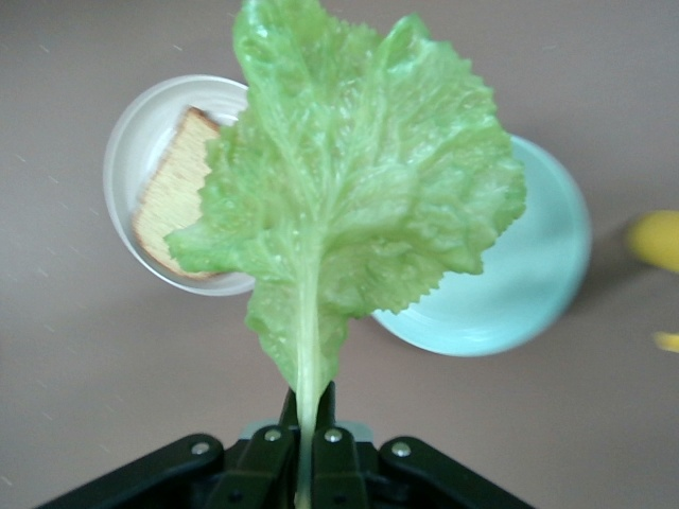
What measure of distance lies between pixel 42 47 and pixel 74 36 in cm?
3.6

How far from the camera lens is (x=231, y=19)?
372 mm

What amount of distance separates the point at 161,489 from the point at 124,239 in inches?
13.99

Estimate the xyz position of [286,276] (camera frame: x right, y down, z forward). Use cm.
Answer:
(-1.8, 0.6, 13.4)

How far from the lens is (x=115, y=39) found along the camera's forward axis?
1.282ft

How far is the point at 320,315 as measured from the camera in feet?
0.456

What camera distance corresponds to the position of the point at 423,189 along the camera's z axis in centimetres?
13.7

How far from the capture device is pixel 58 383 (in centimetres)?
47.2

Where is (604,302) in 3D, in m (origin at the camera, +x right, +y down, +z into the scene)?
(0.239, 0.042, 0.372)

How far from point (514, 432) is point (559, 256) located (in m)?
0.184

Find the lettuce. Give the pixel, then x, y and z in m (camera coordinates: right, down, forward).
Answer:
[350,179], at (0.003, -0.024, 0.131)

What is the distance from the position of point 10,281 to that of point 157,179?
9.34 inches

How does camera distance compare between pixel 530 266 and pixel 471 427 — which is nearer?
pixel 530 266

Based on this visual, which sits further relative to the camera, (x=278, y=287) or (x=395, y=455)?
(x=278, y=287)

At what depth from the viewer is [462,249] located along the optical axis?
14.1 cm

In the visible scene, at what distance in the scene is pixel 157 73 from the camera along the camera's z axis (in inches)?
15.38

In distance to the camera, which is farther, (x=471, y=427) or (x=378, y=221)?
(x=471, y=427)

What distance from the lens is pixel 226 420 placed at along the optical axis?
1.476 feet
